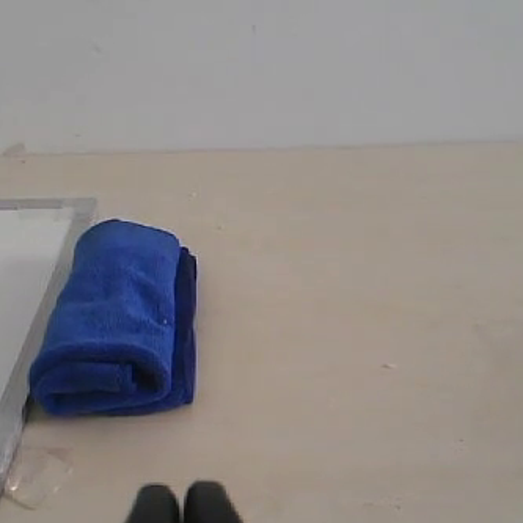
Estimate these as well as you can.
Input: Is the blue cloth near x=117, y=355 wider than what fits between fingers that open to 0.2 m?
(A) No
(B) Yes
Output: (A)
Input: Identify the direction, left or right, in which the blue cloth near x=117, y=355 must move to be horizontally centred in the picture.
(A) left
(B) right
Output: (B)
